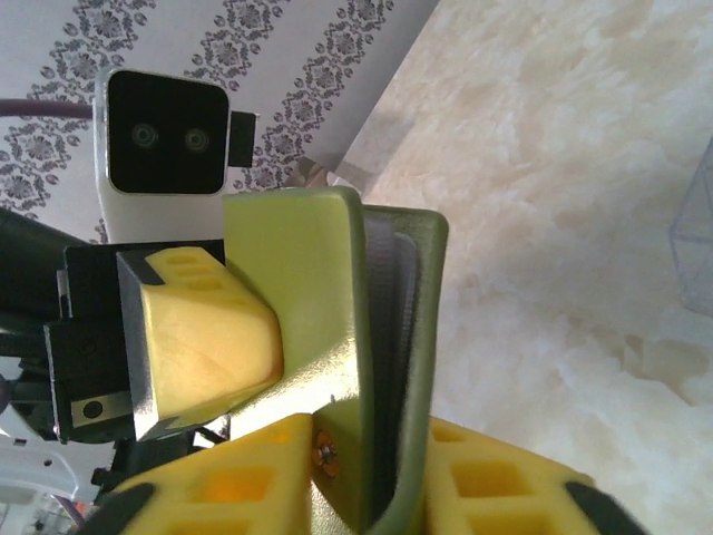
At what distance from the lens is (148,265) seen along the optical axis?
0.124m

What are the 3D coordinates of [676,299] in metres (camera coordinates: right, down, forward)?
(0.169, 0.014, 0.229)

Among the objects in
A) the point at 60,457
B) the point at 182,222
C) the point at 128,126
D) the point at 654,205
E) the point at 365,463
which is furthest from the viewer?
the point at 60,457

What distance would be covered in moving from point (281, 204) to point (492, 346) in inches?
9.82

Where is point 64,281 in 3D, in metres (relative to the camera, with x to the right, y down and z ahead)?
(-0.102, 0.003, 0.151)

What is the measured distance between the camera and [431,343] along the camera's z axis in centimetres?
7.4

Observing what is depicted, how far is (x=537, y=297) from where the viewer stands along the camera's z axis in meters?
0.296

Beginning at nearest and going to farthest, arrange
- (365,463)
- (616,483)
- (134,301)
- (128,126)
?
1. (365,463)
2. (134,301)
3. (128,126)
4. (616,483)

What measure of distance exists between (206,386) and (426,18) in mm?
727

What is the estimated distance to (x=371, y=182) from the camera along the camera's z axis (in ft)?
1.809

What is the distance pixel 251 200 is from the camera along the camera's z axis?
108 millimetres

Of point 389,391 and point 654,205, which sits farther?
point 654,205

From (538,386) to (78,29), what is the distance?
0.639 meters

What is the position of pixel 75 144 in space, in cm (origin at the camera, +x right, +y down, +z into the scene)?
(-36.9, -16.8, 56.8)

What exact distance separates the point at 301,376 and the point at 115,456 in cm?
35.8

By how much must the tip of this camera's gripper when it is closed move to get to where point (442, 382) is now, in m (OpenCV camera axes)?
(0.064, 0.047, 0.234)

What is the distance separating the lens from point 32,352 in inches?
9.07

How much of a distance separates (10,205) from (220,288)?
0.617m

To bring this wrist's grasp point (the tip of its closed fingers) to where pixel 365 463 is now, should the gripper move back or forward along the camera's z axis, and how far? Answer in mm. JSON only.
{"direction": "back", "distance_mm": 18}

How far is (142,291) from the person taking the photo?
11.0cm

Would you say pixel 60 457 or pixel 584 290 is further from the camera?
pixel 60 457

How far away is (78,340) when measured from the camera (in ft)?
0.472

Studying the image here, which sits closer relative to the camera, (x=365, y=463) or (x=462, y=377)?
(x=365, y=463)

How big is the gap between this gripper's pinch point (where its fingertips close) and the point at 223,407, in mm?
39

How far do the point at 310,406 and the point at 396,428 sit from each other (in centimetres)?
2.5

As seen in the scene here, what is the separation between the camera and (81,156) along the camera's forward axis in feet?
1.891

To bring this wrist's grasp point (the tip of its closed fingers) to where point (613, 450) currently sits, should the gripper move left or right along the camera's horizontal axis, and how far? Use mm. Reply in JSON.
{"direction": "right", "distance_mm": 131}
